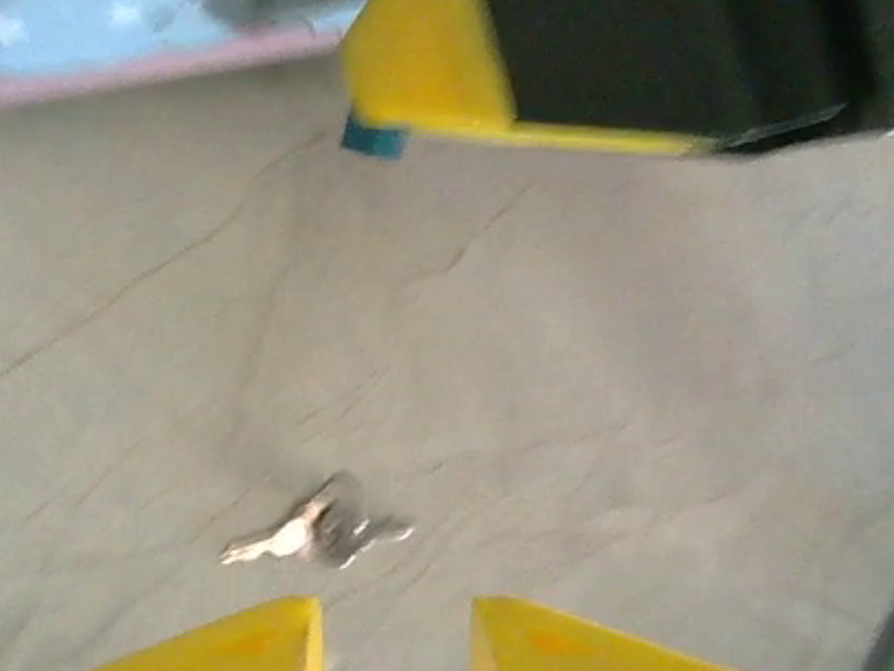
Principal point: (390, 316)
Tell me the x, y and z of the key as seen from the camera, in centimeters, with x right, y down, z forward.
-1.7, 5.0, 20.1
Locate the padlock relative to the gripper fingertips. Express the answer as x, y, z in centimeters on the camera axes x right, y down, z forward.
-0.4, -7.0, 7.1
